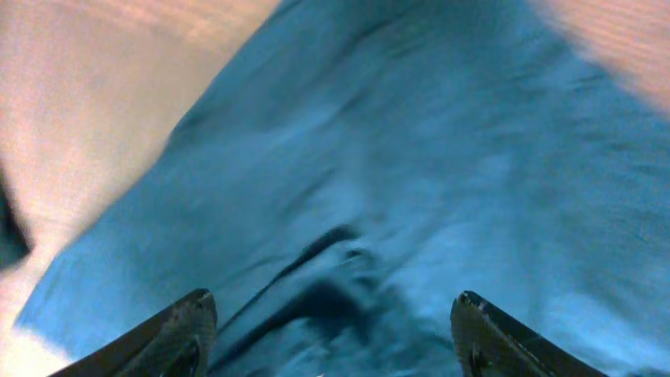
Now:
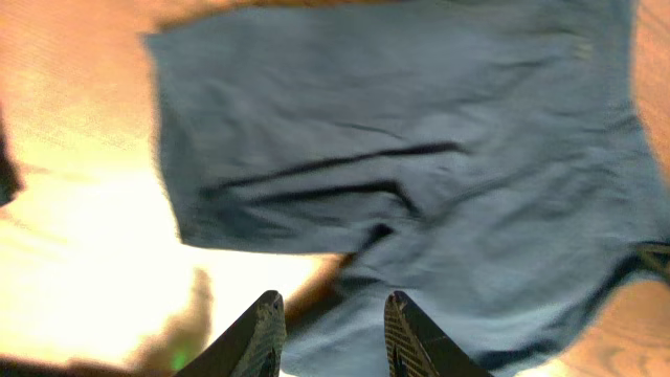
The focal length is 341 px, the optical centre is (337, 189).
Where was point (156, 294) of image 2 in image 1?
hidden
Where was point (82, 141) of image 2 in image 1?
[72, 189]
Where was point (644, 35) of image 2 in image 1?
out of view
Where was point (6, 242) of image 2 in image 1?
[24, 296]
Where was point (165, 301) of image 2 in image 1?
hidden
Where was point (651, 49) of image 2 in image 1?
out of view
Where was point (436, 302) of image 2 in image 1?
hidden
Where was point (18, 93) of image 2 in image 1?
[11, 150]
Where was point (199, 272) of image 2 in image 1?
hidden
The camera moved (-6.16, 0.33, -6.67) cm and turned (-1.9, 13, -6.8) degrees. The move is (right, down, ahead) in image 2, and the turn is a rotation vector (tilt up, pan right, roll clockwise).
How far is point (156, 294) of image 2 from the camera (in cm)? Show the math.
Match in image 1: hidden, so can't triangulate
Depth by eye: about 34.6 cm
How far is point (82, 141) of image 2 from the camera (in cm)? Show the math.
Match in image 1: (72, 189)
Lens distortion: small
Without the rotation = (72, 189) rotated by (1.9, -13, 6.8) degrees = (-79, 132)
Disparity in x = -79 - 82 = -161 px
Pixels from centre = -79 - 337 = -416 px
Depth = (focal length * move right - pixels from centre * move ahead) / disparity = (341 * (-6.16) - (-416) * (-6.67)) / (-161) = (-2100.56 - 2774.72) / (-161) = -4875.28 / (-161) = 30.3 cm
